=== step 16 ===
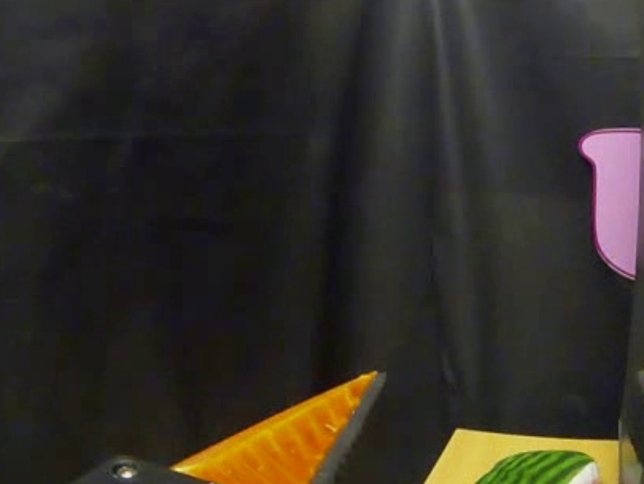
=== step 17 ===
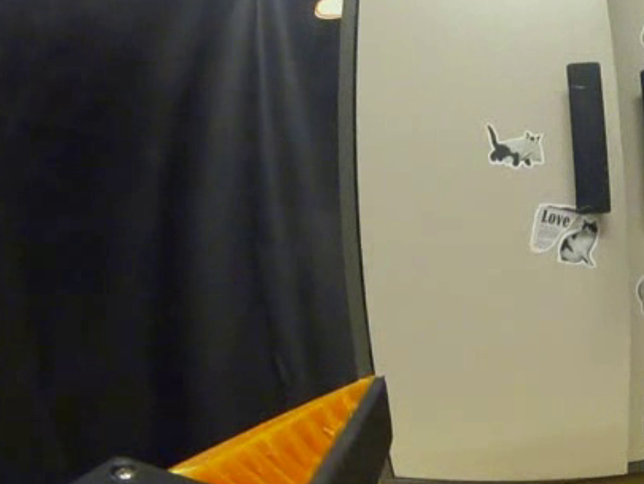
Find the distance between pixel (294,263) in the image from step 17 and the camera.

Approximately 934mm.

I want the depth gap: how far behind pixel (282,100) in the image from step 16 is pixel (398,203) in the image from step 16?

Approximately 211mm.

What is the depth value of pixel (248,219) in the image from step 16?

Approximately 580mm.

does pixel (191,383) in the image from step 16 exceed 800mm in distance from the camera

No.

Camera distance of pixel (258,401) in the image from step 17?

Approximately 921mm.

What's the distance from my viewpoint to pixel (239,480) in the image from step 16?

Approximately 100mm.

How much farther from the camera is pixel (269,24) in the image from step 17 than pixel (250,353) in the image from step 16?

294mm.

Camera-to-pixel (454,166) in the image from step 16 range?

Approximately 858mm.

